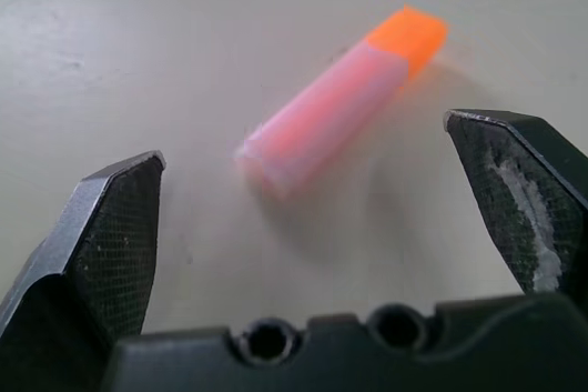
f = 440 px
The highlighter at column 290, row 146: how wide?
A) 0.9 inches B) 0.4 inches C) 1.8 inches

A)

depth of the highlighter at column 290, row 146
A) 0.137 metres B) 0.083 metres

A)

